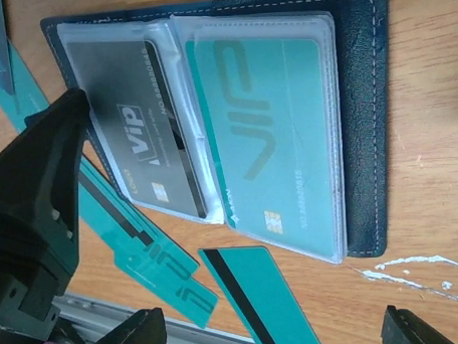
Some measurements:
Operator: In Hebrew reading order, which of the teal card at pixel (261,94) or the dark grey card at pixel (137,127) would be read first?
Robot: the teal card
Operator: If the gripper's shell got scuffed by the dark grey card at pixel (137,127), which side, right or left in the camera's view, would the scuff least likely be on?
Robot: right
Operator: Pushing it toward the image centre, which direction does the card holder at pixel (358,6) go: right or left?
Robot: left
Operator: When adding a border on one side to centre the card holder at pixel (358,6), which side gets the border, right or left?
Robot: right
